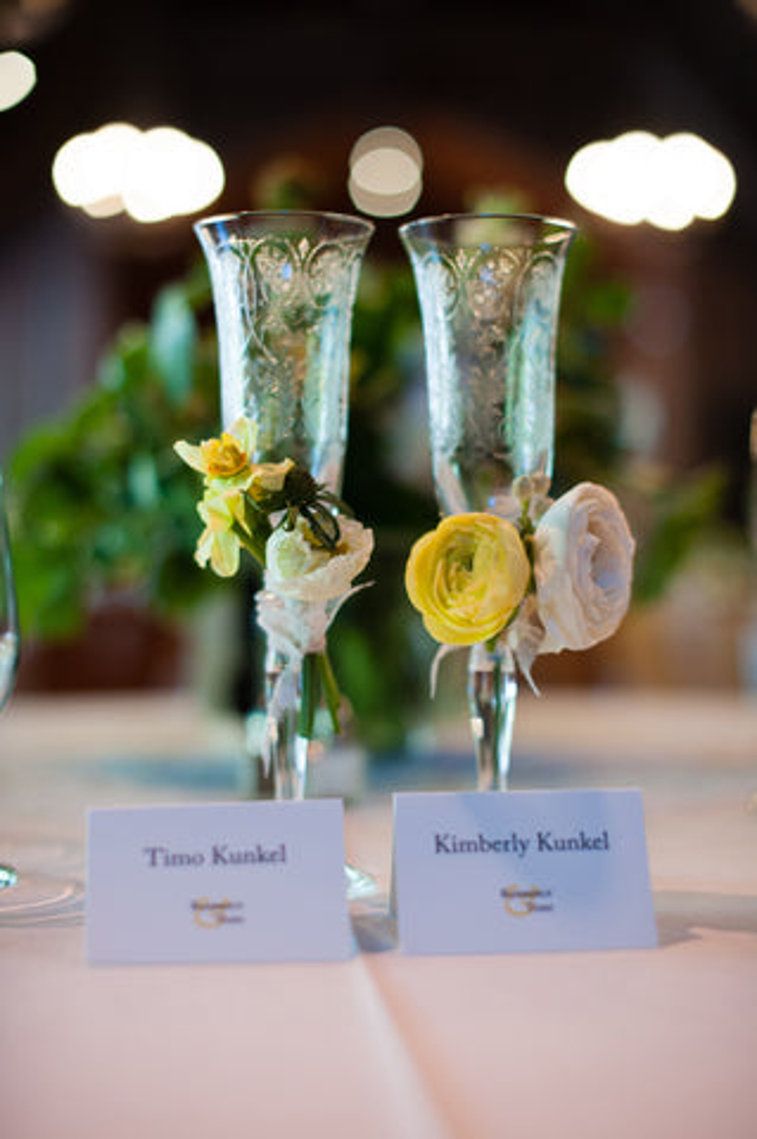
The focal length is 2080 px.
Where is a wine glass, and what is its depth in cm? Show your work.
Position in the image: (490, 399)
Edge pixels: (490, 214), (494, 788)
Span in pixels = √((494 − 490)² + (788 − 214)²) = 574 px
True span ≈ 21.4 cm
Distance from the camera = focal length × true span ÷ span in pixels = 2080 × 21.4 ÷ 574 = 77.5 cm
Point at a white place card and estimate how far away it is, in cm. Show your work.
Position in the image: (520, 872)
Edge pixels: (392, 869), (649, 874)
Span in pixels = √((649 − 392)² + (874 − 869)²) = 257 px
True span ≈ 8.8 cm
Distance from the camera = focal length × true span ÷ span in pixels = 2080 × 8.8 ÷ 257 = 71.2 cm
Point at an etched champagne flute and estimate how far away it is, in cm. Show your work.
Position in the image: (285, 373)
Edge pixels: (285, 212), (290, 796)
Span in pixels = √((290 − 285)² + (796 − 212)²) = 584 px
True span ≈ 21.5 cm
Distance from the camera = focal length × true span ÷ span in pixels = 2080 × 21.5 ÷ 584 = 76.6 cm
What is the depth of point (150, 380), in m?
1.119
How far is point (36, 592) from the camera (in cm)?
114.3
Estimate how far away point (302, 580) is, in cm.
71.4
